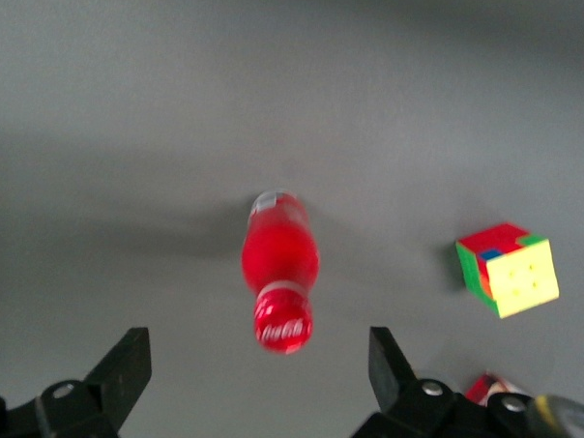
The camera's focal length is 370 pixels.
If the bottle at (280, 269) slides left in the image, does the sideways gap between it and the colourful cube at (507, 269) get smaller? no
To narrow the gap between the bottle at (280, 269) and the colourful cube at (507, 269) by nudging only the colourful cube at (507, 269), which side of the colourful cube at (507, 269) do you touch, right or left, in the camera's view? right
